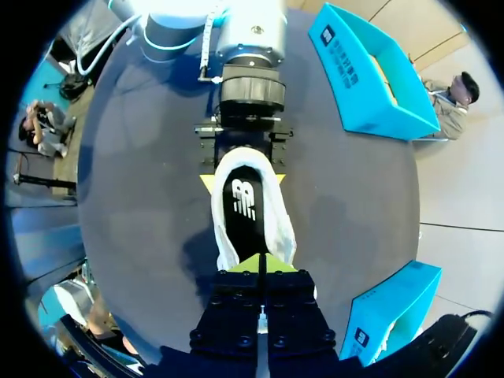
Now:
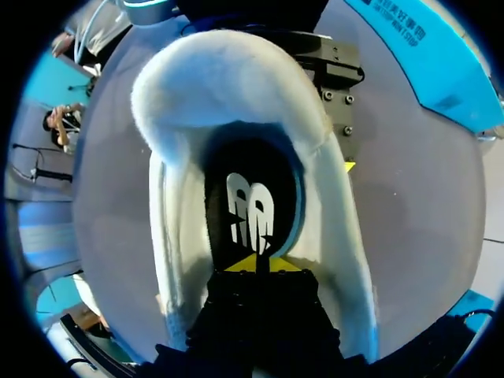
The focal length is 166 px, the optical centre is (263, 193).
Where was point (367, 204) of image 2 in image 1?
[297, 193]
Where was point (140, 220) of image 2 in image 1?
[164, 210]
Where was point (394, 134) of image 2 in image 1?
[317, 153]
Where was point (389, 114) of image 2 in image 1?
[316, 141]
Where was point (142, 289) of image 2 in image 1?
[161, 261]
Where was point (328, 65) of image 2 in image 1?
[276, 134]
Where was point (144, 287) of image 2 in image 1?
[163, 259]
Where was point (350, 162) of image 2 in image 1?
[282, 174]
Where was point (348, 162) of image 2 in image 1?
[281, 175]
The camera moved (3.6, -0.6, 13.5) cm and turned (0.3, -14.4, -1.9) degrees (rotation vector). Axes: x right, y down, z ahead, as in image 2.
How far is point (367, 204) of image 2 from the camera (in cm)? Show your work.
Same point in image 1: (297, 193)
Lens distortion: too large to triangulate
Estimated depth ≈ 13.1 cm
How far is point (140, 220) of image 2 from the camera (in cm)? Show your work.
Same point in image 1: (164, 210)
Lens distortion: too large to triangulate
Estimated depth ≈ 14.8 cm
